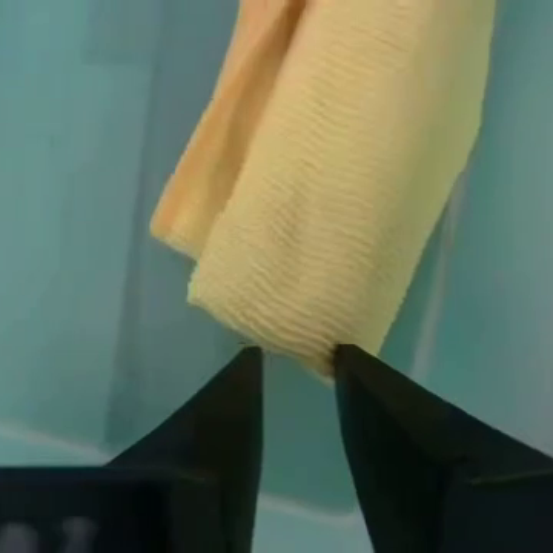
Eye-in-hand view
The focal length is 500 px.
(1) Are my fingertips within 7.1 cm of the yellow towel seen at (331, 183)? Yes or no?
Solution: Yes.
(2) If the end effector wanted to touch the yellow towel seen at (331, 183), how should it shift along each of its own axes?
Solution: Right 0.6 cm, up 3.9 cm, forward 0.6 cm.
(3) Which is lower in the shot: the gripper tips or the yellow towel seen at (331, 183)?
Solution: The gripper tips.
